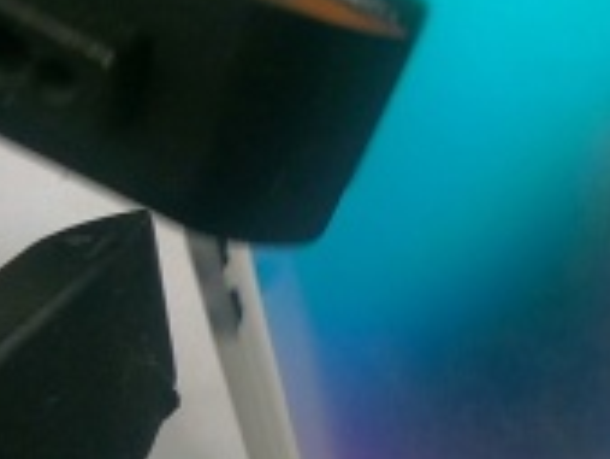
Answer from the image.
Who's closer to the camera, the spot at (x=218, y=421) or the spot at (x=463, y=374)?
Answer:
Should be the spot at (x=463, y=374).
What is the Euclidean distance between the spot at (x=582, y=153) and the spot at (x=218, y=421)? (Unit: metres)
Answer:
Just about 0.185 m.
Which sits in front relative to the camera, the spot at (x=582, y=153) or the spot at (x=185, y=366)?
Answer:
The nearer one is the spot at (x=582, y=153).
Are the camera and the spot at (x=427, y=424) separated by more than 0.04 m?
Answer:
Yes.
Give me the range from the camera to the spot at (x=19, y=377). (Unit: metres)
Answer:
0.075 m from the camera.
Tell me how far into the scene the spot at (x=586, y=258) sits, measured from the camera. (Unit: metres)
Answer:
Approximately 0.064 m.
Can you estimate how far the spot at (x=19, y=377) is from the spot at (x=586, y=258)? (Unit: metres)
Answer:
0.051 m
